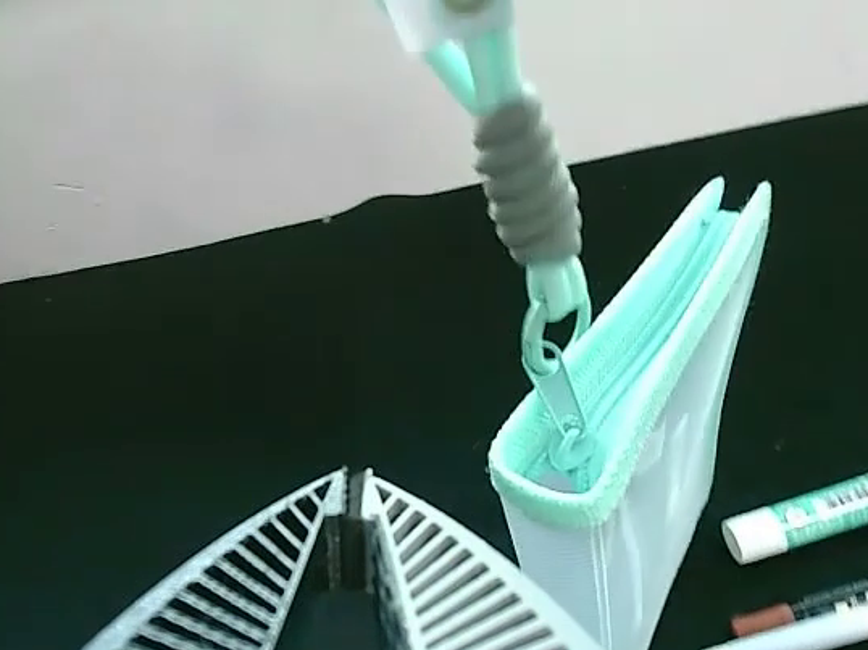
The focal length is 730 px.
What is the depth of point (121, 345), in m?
0.547
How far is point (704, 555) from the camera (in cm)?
33.9
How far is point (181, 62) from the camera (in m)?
0.477
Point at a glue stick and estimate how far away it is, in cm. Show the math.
Position in the image: (762, 533)
Edges: (812, 492), (826, 537)
Size in pixels = sqrt((826 - 812)^2 + (537 - 492)^2) = 47 px
Real size: about 2.0 cm
Distance = focal length * real size / size in pixels = 730 * 2.0 / 47 = 31.1 cm
